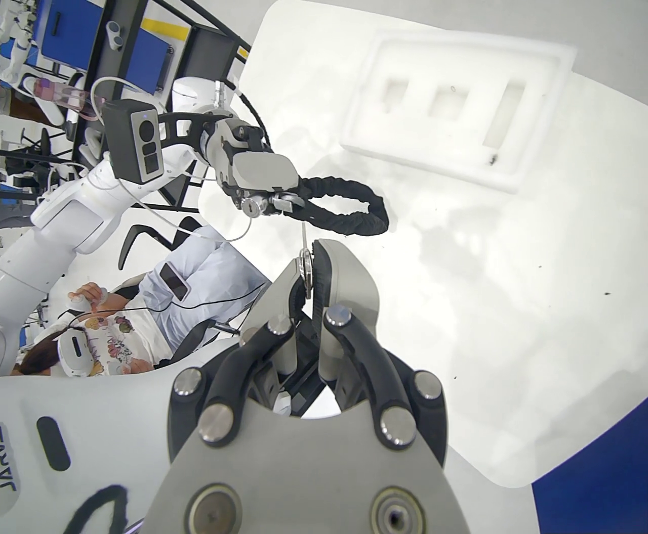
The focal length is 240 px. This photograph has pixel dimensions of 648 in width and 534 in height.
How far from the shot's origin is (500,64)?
0.32 m

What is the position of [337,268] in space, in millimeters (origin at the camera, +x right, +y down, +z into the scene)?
(9, 5, 106)

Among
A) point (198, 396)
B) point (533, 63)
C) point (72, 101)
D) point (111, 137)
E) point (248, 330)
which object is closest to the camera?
point (198, 396)

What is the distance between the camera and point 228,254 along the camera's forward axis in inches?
31.52

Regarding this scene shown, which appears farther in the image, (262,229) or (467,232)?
(262,229)

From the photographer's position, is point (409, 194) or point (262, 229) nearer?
point (409, 194)

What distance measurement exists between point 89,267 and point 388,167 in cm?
401.5

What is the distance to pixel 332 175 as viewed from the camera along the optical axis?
509 mm

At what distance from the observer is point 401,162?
0.42 m

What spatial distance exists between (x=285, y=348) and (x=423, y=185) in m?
0.42

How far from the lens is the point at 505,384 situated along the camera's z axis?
37.4cm

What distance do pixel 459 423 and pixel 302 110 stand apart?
0.70 meters

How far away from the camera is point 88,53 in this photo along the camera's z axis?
1.26 meters

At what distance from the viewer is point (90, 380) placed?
331 millimetres

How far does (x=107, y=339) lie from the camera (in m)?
0.75

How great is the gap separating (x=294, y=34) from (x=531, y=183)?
570mm

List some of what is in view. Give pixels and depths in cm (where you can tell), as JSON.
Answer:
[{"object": "key", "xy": [305, 242]}, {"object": "lock", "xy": [349, 189]}, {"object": "keyhole", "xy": [252, 206], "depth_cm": 20.5}]

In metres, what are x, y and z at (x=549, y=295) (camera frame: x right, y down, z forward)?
(0.350, 0.059, 0.340)
